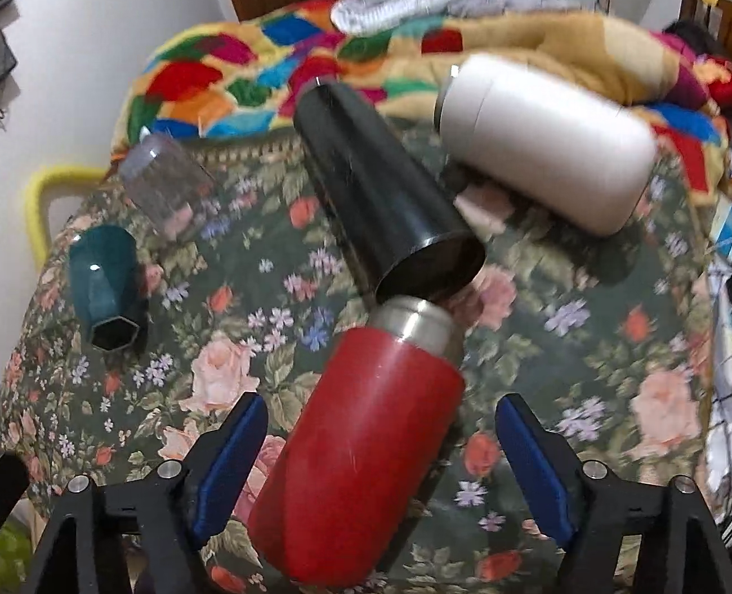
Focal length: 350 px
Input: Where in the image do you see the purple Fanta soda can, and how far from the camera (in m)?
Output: This photo doesn't show any purple Fanta soda can.
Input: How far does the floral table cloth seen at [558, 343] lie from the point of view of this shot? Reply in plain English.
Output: 0.170 metres or so.
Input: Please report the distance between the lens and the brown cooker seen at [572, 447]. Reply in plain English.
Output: This image doesn't seem to have a brown cooker in it.
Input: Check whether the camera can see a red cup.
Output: yes
